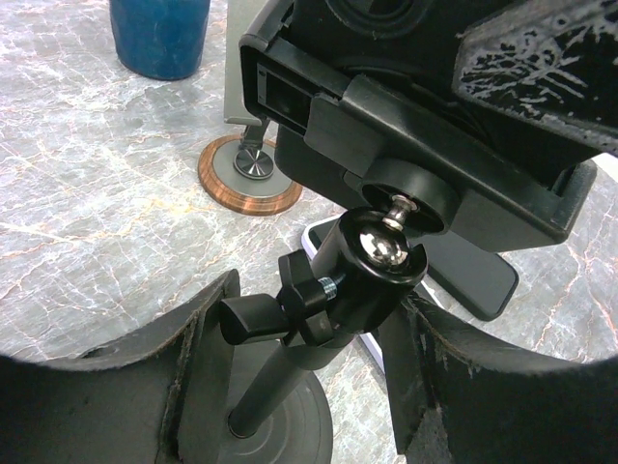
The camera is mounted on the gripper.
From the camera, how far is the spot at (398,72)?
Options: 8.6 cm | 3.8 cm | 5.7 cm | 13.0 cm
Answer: 8.6 cm
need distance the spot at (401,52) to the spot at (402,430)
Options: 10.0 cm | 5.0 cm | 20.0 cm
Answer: 10.0 cm
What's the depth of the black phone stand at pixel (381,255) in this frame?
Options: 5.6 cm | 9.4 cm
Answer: 9.4 cm
